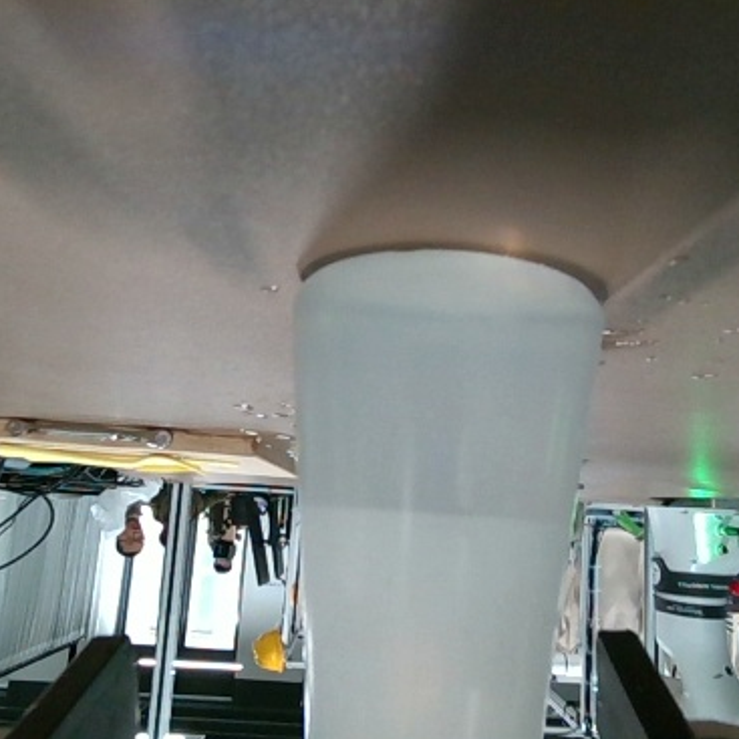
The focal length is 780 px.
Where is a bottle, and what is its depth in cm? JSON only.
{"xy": [446, 538], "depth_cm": 14.3}
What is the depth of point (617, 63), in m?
0.089
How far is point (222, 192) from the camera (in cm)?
13.3
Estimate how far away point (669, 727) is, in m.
0.114
